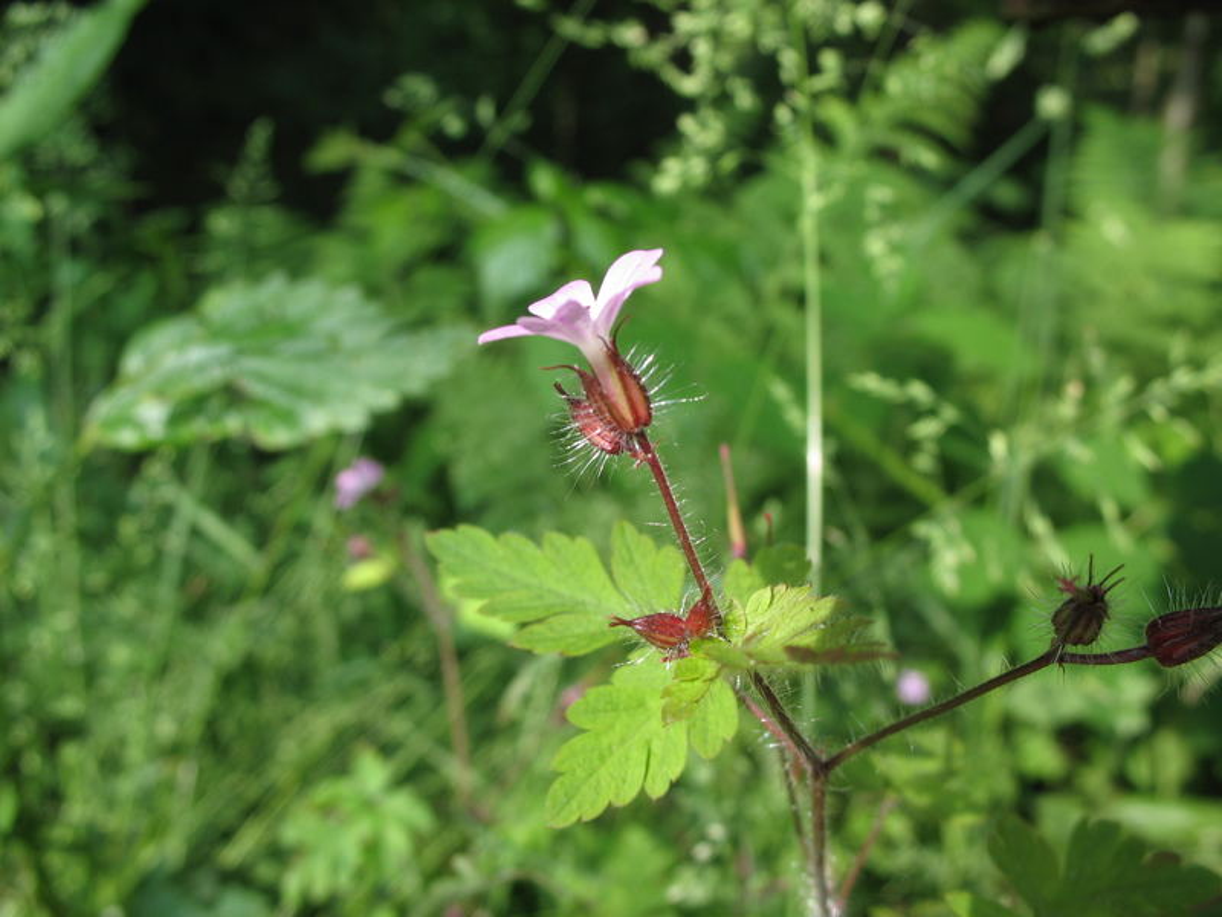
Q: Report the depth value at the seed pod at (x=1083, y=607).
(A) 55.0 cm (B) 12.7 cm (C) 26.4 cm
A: B
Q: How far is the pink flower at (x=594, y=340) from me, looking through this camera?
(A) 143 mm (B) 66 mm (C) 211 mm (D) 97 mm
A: A
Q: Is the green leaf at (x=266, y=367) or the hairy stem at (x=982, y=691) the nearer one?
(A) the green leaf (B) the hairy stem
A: B
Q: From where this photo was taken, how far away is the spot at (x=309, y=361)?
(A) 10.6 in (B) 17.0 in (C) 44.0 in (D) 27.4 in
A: A
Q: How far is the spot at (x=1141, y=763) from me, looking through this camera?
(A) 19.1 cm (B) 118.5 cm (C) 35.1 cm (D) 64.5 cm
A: C
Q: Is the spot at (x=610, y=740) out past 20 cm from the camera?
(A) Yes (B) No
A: B
